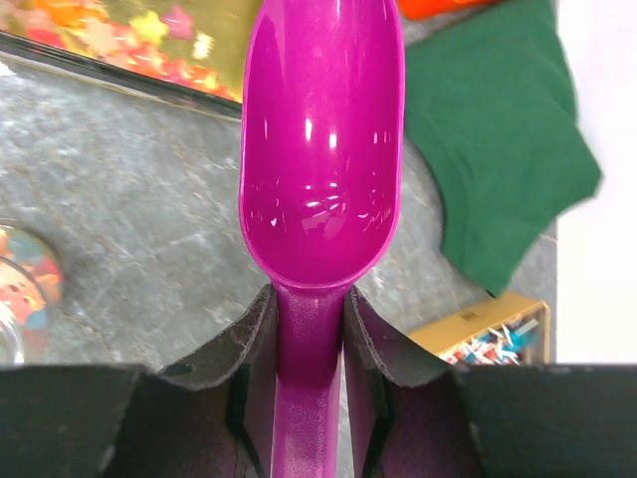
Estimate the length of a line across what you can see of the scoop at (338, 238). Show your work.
True size ≈ 5.1 cm
Edge pixels: (244, 235), (390, 241)
Size in the image = √((390 − 244)² + (241 − 235)²) = 146 px
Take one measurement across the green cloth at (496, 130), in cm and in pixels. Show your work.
True size ≈ 26.1 cm
Edge pixels: (464, 21), (530, 245)
Size in the image = √((530 − 464)² + (245 − 21)²) = 234 px
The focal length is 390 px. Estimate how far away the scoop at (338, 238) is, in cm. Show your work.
Distance = focal length × true size / size in the image = 390 × 5.1 / 146 = 13.6 cm
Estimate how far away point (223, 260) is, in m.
0.310
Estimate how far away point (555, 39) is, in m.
0.421
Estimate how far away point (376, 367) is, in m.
0.074
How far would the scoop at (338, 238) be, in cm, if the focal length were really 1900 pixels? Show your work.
Distance = focal length × true size / size in the image = 1900 × 5.1 / 146 = 66.4 cm
